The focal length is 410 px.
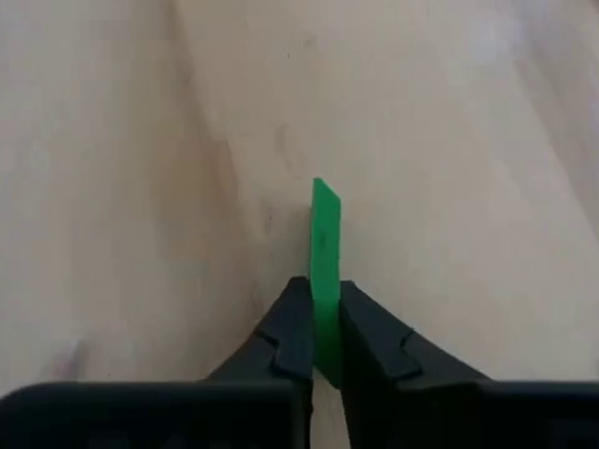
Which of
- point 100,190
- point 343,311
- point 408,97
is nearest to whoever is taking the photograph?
point 343,311

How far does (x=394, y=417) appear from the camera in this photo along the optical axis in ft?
0.203

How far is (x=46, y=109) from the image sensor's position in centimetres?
11.8

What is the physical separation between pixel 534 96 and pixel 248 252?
113mm

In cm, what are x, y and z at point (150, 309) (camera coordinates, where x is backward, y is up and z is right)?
(-10.6, -2.3, -4.0)

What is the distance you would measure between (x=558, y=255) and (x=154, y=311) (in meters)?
0.120

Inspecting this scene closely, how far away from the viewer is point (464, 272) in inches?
4.74

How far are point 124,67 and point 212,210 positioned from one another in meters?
0.055

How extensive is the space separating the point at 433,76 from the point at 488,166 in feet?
0.118

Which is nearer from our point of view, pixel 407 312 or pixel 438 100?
pixel 407 312

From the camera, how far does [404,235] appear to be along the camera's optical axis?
0.398 ft

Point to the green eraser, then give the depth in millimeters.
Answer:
[325,237], 97 millimeters

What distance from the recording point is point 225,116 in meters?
0.125

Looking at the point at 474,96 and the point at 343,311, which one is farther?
the point at 474,96

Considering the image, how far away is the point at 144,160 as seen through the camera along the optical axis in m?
0.118

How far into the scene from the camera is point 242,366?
0.201 ft

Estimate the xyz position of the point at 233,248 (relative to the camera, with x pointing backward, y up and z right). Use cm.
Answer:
(-11.2, -0.7, -1.8)

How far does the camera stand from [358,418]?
8.0 cm
